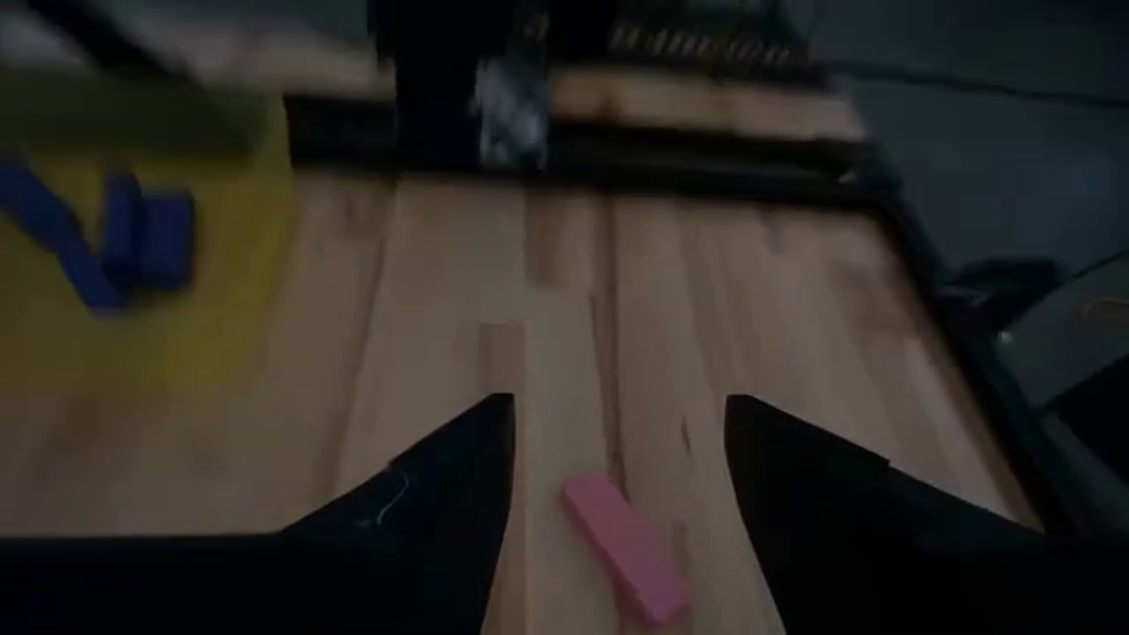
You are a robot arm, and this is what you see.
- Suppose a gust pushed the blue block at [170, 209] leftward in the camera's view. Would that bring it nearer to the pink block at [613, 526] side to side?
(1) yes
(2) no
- (2) no
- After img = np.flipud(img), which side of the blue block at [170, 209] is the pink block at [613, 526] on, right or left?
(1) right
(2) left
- (1) right
